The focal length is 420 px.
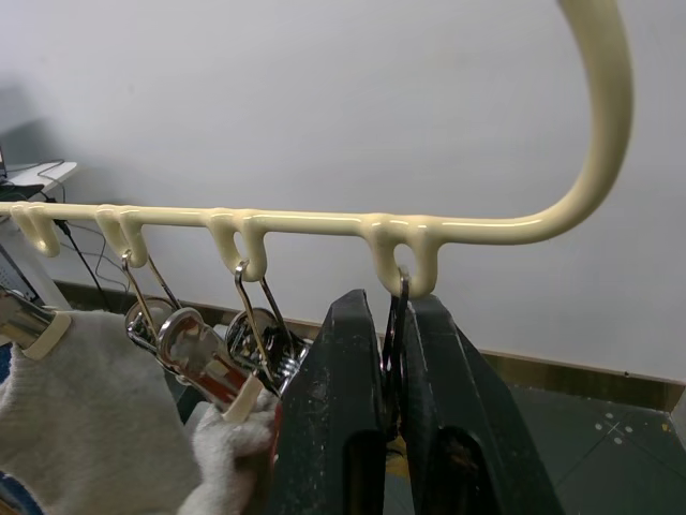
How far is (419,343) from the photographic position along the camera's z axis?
75 millimetres

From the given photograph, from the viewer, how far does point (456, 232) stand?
0.081 metres

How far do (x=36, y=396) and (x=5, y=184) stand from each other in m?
0.993

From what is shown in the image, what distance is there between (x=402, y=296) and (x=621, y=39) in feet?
0.189

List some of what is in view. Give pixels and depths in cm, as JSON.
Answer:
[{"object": "sixth metal clip", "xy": [396, 311], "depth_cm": 8.8}]

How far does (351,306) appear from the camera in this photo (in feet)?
0.279

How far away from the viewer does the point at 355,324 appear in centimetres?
7.9

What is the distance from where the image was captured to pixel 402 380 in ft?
0.265

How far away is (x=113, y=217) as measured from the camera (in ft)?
0.400

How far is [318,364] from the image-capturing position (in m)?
0.071

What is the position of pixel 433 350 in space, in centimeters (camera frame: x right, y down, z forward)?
(1.6, 1.7, 7.2)

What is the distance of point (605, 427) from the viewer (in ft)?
3.116

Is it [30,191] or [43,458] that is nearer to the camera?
[43,458]

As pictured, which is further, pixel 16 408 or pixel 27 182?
pixel 27 182

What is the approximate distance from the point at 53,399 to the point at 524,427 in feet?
0.684

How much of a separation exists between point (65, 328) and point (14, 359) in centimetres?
2.2

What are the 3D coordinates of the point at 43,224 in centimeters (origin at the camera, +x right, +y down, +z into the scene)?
(-10.6, -1.0, 14.6)
